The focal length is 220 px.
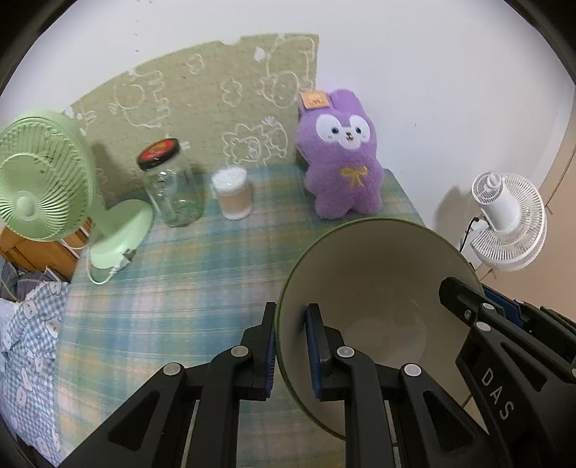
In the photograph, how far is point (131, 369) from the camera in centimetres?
20.8

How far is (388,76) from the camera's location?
0.282m

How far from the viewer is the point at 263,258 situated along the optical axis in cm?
31.2

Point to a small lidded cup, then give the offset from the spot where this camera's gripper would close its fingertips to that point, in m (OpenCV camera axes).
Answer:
[232,194], offset (-0.086, -0.118, 0.184)

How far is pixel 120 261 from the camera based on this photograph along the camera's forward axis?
11.57 inches

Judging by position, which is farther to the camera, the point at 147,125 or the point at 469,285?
the point at 147,125

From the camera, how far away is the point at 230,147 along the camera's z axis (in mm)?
384

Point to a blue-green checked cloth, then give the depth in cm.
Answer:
(173, 288), 28.4 cm

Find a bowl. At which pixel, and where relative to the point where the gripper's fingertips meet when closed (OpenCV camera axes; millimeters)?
(378, 288), offset (62, -9, 14)

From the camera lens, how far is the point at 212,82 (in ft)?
0.896

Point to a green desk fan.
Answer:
[40, 176]

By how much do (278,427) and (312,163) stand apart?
36.2 centimetres

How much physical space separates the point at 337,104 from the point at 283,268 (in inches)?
10.93

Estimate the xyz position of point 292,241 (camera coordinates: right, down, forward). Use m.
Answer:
(0.003, -0.014, 0.329)

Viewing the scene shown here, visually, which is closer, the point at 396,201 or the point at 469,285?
the point at 469,285

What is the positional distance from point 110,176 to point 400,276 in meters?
0.568

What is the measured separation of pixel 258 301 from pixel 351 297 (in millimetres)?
156

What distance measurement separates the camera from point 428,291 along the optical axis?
0.131 metres

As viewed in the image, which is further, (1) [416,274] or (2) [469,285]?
(1) [416,274]

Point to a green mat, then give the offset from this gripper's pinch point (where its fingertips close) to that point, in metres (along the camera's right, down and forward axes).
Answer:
[202,104], offset (-0.154, -0.291, 0.173)

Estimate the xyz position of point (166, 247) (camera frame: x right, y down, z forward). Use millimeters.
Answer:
(-206, -5, 327)

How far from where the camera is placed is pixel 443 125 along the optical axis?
1.180 ft

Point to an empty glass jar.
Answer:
(173, 187)
